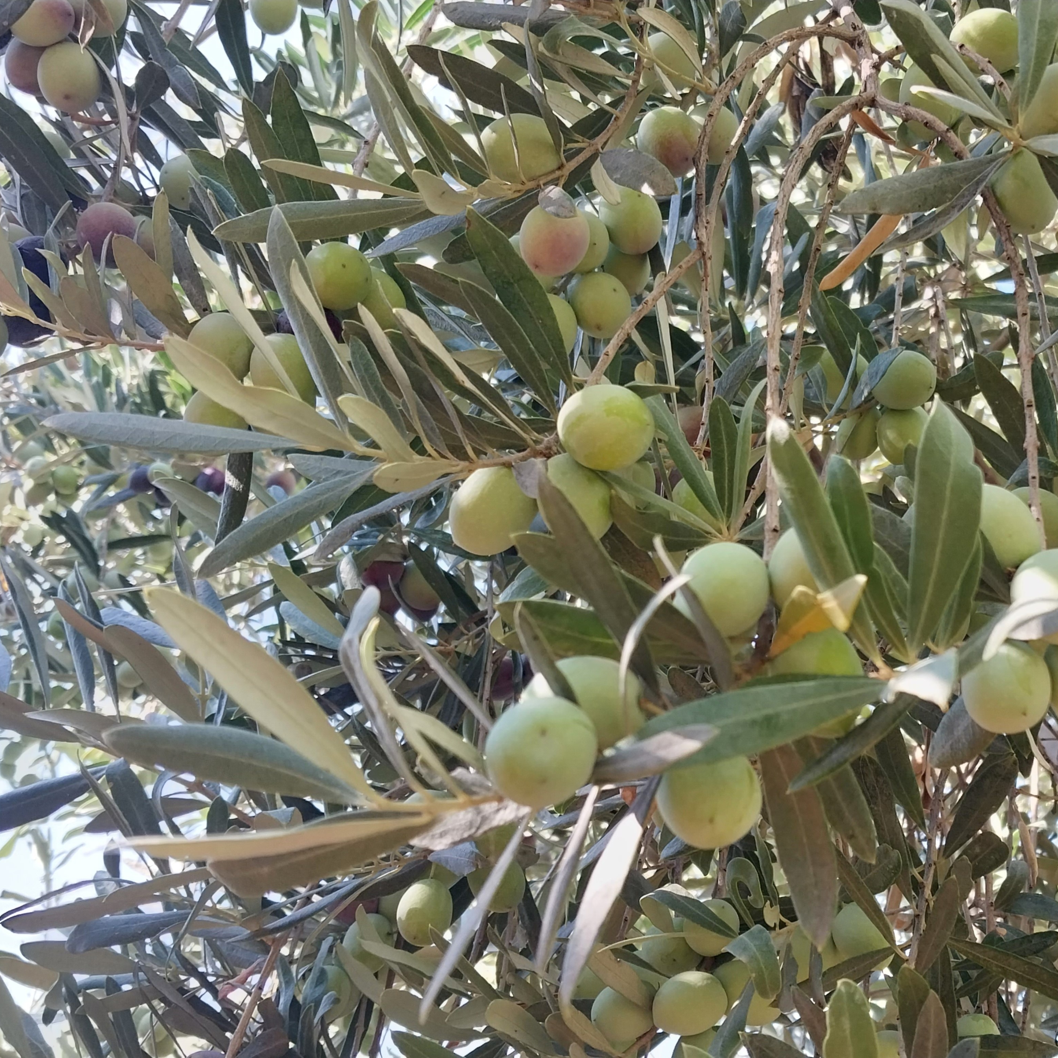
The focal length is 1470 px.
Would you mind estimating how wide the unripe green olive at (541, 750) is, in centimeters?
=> 2.0 centimeters
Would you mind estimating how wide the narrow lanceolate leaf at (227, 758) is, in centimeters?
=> 1.1 centimeters
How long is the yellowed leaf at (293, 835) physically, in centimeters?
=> 5.6 centimeters
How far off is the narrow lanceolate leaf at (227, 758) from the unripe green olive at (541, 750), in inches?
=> 2.9 inches
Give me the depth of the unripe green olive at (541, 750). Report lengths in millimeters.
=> 252 millimeters
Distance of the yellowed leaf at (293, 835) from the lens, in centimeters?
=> 25.0 centimeters
